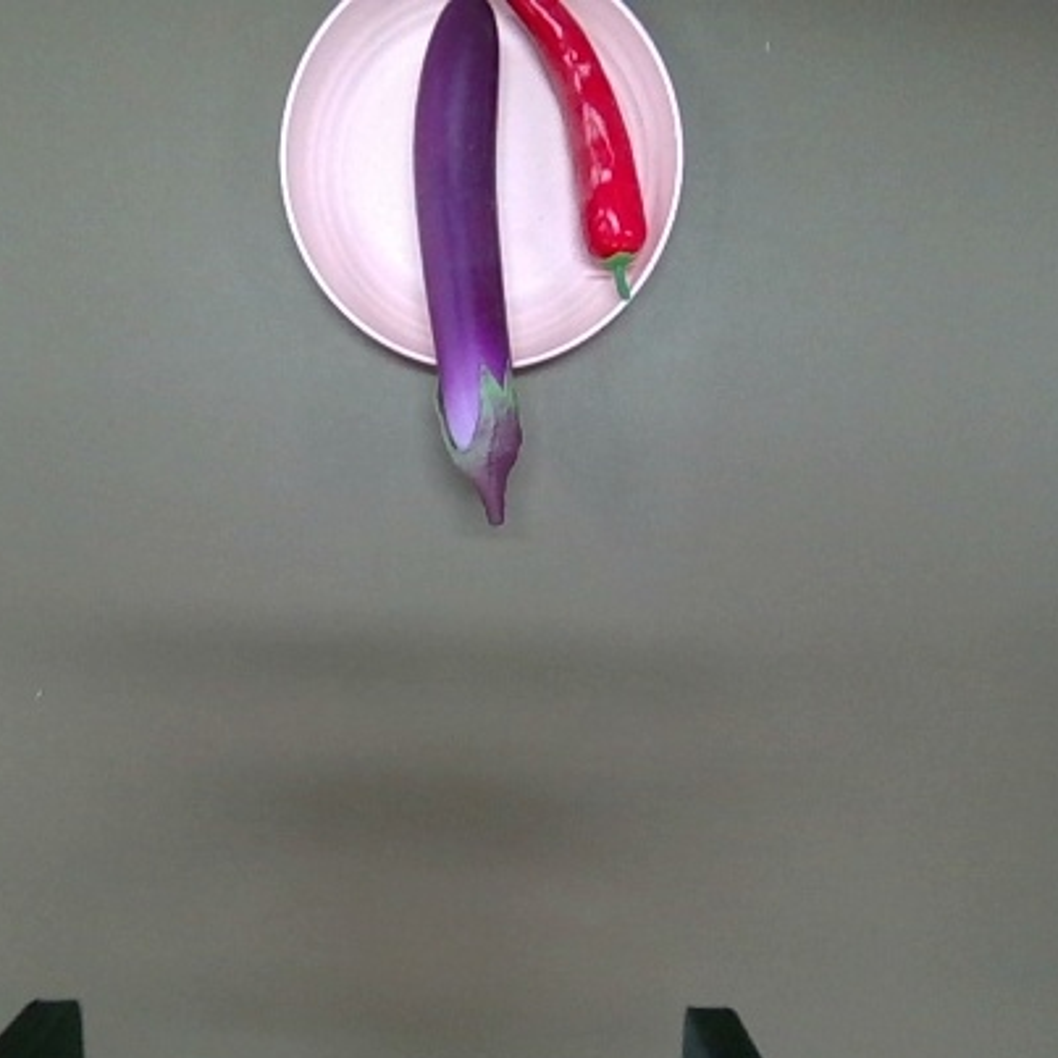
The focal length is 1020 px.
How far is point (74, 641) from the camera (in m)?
0.567
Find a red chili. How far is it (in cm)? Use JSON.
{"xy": [615, 221], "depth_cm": 50.0}
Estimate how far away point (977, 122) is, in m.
0.513
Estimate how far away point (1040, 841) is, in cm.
58.9
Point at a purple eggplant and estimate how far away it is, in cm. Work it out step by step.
Pixel: (458, 72)
Edges: (424, 265), (500, 260)
Apparent size = sqrt((500 - 424)**2 + (265 - 260)**2) = 76 px
Physical size ~ 3.6 cm
Depth = focal length * physical size / apparent size = 1020 * 3.6 / 76 = 48.3 cm
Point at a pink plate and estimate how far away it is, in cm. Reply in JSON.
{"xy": [347, 129], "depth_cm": 50.8}
